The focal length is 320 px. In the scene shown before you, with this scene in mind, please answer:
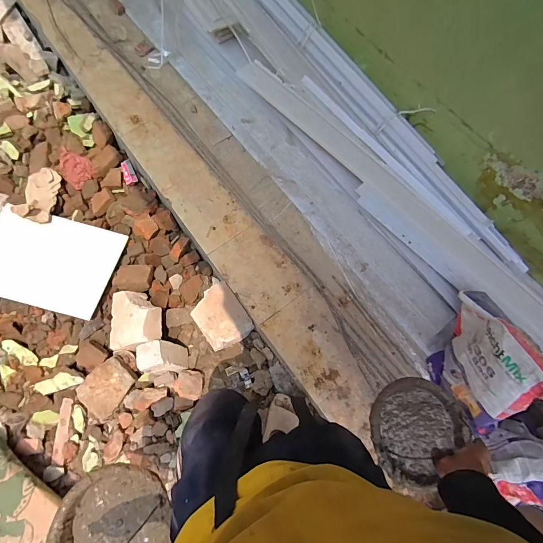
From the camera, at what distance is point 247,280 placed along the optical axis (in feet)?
4.78

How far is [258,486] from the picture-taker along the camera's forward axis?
46.9cm

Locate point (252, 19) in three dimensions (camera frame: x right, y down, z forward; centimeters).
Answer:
(-8.4, -113.1, 145.0)

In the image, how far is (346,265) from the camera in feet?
4.85

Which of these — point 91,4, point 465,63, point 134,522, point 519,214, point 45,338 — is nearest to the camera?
point 134,522

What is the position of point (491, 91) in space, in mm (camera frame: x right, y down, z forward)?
(685, -560, 1004)

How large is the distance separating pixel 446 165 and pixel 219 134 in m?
1.09

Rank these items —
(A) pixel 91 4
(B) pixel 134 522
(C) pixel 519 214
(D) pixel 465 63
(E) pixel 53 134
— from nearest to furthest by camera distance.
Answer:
1. (B) pixel 134 522
2. (D) pixel 465 63
3. (C) pixel 519 214
4. (E) pixel 53 134
5. (A) pixel 91 4

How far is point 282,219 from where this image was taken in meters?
1.56

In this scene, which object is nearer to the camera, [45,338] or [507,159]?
[507,159]

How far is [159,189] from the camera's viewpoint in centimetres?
159.2

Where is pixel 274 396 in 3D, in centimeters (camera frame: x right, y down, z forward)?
(1.1, 53.9, 139.4)

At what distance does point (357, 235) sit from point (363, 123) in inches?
19.11

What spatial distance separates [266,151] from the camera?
1666mm

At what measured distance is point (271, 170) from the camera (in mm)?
1630

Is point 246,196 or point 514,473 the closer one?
point 514,473

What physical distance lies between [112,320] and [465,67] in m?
1.63

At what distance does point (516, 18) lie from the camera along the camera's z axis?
86.6cm

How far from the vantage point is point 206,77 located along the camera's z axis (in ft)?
5.77

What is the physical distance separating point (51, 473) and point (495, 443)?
1658 millimetres

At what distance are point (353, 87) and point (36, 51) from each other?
6.208 feet

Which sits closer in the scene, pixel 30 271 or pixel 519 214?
pixel 519 214

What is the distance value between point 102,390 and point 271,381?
2.250 feet
